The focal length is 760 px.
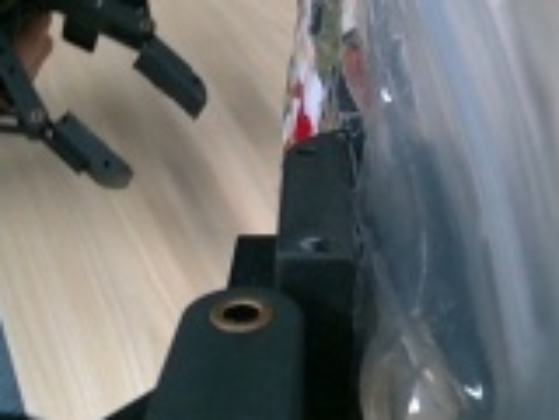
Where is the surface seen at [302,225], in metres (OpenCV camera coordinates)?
(0.003, 0.002, 0.085)

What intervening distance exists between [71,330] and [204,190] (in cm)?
9.8

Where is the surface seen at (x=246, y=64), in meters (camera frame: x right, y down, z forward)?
(-0.020, -0.090, 0.466)

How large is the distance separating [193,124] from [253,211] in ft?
0.270

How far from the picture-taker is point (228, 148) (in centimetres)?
43.1

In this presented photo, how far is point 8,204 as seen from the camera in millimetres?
461

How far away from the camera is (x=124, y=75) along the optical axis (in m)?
0.497

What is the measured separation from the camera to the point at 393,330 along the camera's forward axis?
0.087 m

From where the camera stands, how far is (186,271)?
39.2cm

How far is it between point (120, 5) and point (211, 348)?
1.036 feet

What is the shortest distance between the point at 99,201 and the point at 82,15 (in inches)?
4.73

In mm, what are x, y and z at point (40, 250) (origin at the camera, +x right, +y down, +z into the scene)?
(-132, 21, 431)

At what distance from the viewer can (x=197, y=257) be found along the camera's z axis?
15.53 inches

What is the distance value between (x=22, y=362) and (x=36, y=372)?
0.012 m

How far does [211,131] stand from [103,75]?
0.354ft

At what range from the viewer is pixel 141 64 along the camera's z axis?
1.187ft

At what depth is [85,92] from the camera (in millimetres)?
500

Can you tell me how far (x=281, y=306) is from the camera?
0.245 feet
